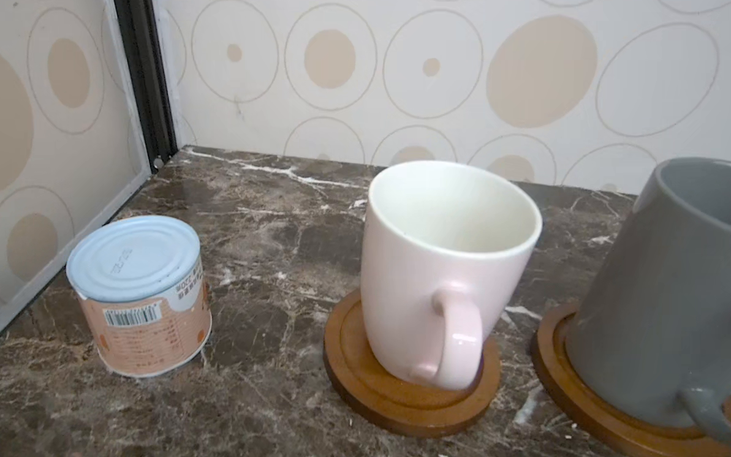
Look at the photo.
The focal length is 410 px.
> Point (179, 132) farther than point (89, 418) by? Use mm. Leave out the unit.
312
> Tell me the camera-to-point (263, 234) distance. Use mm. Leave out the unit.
361
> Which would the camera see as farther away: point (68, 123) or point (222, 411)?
point (68, 123)
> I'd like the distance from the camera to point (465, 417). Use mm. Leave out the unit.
233
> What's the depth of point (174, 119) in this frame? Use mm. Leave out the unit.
511
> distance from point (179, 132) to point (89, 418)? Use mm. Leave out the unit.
392
